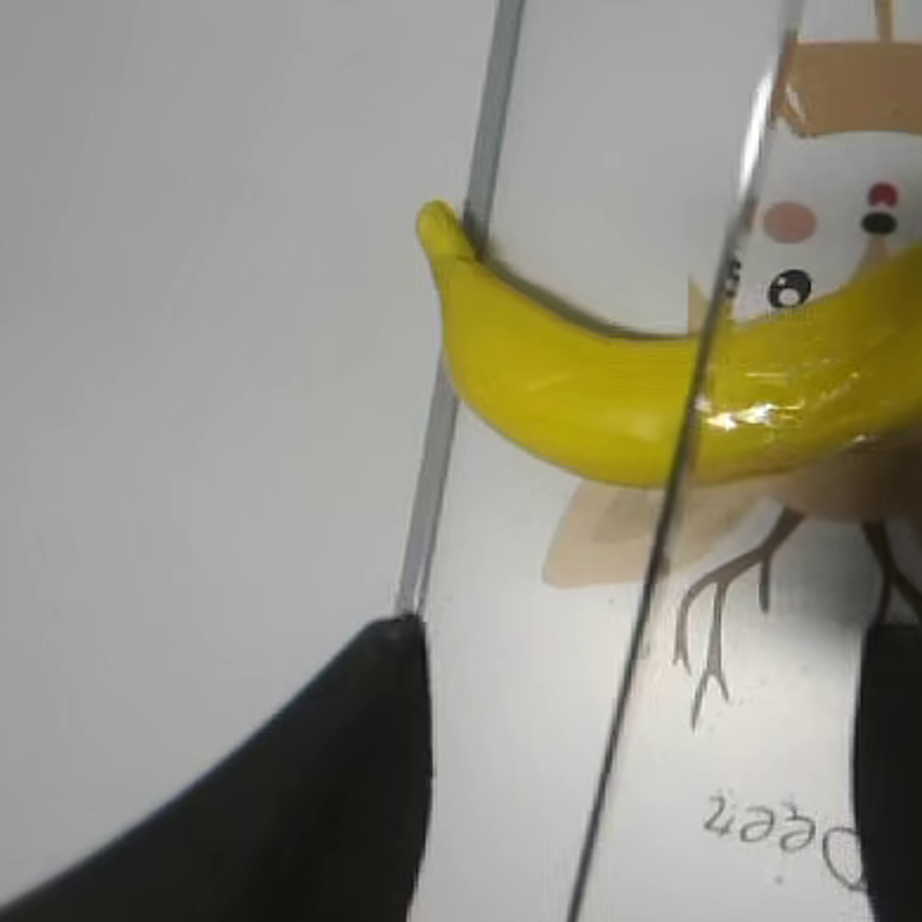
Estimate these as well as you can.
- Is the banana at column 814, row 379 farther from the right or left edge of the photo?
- Left.
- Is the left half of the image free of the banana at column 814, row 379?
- Yes.
